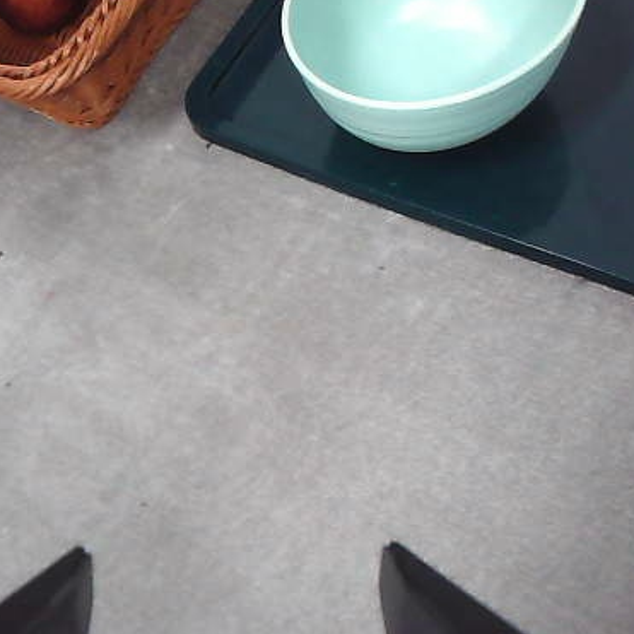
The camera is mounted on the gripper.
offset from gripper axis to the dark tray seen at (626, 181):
right by 16.0 centimeters; up by 3.5 centimeters
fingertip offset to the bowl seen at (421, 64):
right by 8.9 centimeters; up by 8.2 centimeters; forward by 29.3 centimeters
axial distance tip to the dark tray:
22.1 centimeters
